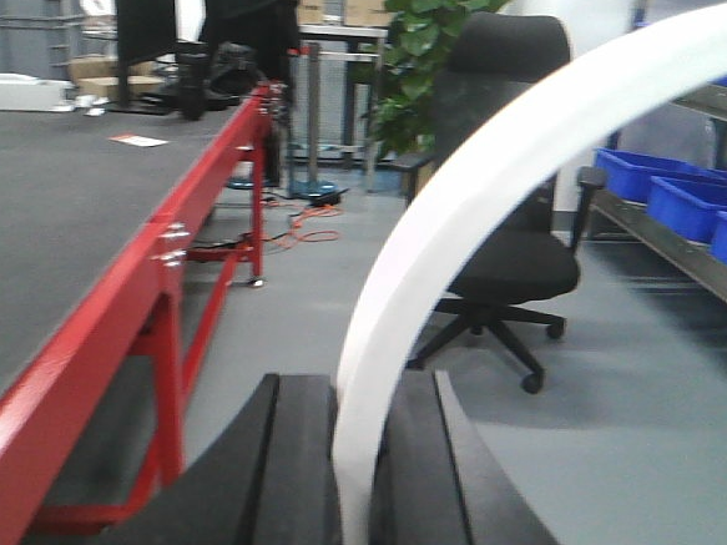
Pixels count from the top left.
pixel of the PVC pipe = 459,203
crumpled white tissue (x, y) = not in view
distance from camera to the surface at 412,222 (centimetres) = 9
